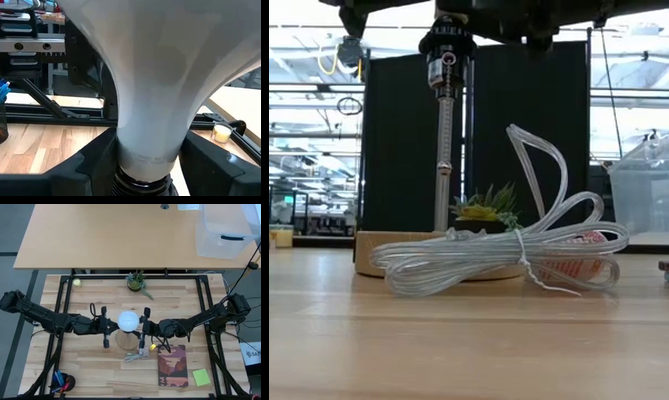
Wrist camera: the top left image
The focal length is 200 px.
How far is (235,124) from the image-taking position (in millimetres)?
602

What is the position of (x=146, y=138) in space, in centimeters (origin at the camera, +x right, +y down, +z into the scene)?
(0.7, 1.7, 8.2)

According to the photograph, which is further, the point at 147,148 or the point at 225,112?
the point at 225,112

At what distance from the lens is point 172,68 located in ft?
0.210

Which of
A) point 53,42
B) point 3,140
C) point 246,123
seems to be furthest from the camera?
point 246,123

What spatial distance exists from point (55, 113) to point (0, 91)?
0.450 ft

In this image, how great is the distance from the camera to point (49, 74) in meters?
2.170

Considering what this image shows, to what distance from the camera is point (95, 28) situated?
0.064 m

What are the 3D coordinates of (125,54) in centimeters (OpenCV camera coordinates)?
(-0.2, -1.4, 6.6)

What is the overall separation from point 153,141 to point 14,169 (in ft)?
1.219

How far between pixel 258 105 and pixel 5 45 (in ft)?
3.134

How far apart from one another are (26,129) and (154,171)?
0.461 meters

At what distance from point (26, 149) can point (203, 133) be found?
468mm

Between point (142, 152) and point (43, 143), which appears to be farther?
point (43, 143)

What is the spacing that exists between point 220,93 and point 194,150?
0.913 metres

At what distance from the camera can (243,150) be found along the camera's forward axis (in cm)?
52.2

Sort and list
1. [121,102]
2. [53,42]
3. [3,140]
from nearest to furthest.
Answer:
[121,102]
[53,42]
[3,140]

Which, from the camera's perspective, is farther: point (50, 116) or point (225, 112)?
point (225, 112)

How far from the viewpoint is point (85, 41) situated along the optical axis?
0.527 ft

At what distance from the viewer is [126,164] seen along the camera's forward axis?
93mm

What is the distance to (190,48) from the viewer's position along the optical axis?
59 millimetres

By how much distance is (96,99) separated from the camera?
67.1cm

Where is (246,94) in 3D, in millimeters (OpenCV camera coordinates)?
(570, -15, 953)
